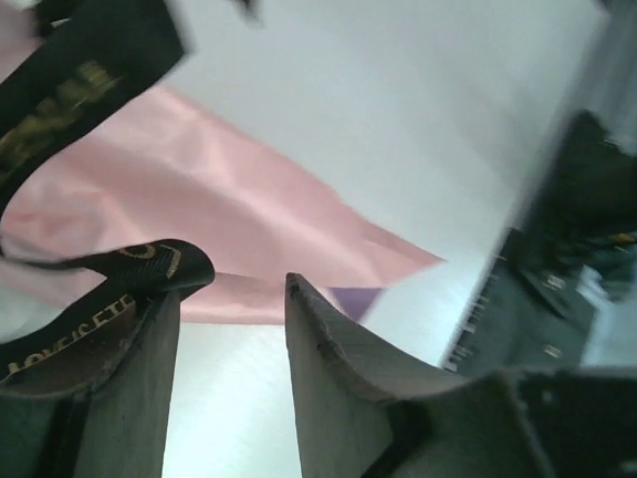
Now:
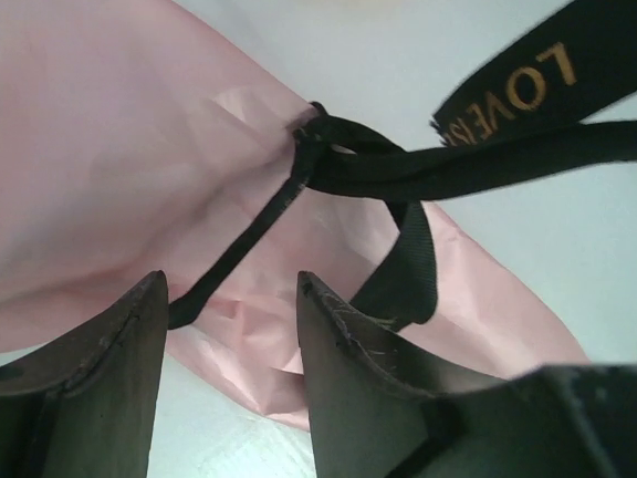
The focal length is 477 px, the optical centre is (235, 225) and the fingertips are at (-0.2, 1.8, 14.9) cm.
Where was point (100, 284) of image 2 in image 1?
out of view
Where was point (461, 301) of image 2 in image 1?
[219, 173]
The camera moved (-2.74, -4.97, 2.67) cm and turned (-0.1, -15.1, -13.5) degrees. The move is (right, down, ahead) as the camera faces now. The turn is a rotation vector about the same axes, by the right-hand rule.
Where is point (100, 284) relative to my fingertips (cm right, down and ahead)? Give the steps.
Same point in image 1: out of view, so can't triangulate
Depth ≈ 17.9 cm
Right of the camera = (x − centre x) × depth / focal length = (100 − 235) × 17.9 / 477 = -5.1 cm
Down from the camera = (y − centre y) × depth / focal length = (284 − 225) × 17.9 / 477 = 2.2 cm
From the fingertips = (right, down, depth) − fingertips = (-5.1, 2.2, 17.9) − (-0.2, 1.8, 14.9) = (-4.9, 0.4, 3.0) cm
Between the fingers? no
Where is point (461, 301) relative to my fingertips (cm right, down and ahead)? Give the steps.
Same point in image 1: (219, 173)
Lens distortion: small
Corrected for the turn = (219, 173) rotated by (0.1, 15.1, 13.5) degrees = (359, 183)
Parallax in y = 183 − 301 = -118 px
Pixels from centre = 183 − 225 = -42 px
Depth = (focal length × move down − pixels from centre × move ahead) / parallax = (477 × (-4.97) − (-42) × 2.67) / (-118) = (-2370.69 − (-112.14)) / (-118) = -2258.55 / (-118) = 19.1 cm
Right of the camera = (x − centre x) × depth / focal length = (461 − 235) × 19.1 / 477 = 9.0 cm
Down from the camera = (y − centre y) × depth / focal length = (301 − 225) × 19.1 / 477 = 3.0 cm
From the fingertips = (right, down, depth) − fingertips = (9.0, 3.0, 19.1) − (-0.2, 1.8, 14.9) = (9.2, 1.2, 4.2) cm
Between the fingers? no
